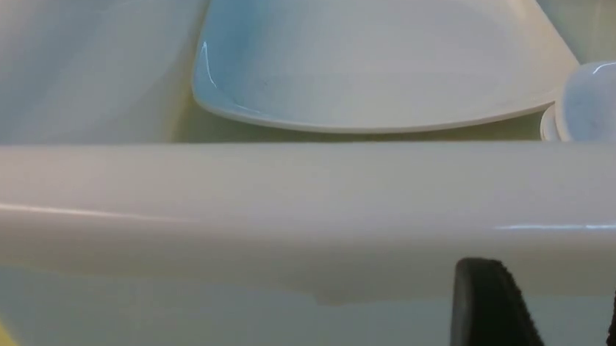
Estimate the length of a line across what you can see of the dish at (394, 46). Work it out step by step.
Actual span ≈ 24.1 cm
Edges: (197, 53), (560, 36)
Span in pixels = sqrt((560 - 197)^2 + (53 - 36)^2) = 363 px
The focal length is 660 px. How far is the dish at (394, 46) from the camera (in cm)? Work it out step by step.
Distance from the camera = focal length * actual span / span in pixels = 660 * 24.1 / 363 = 43.8 cm
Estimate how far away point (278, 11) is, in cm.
49.6
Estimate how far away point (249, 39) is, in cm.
46.1
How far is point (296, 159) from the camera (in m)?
0.138
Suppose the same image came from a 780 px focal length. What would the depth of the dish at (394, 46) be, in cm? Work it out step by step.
Distance from the camera = focal length * actual span / span in pixels = 780 * 24.1 / 363 = 51.8 cm
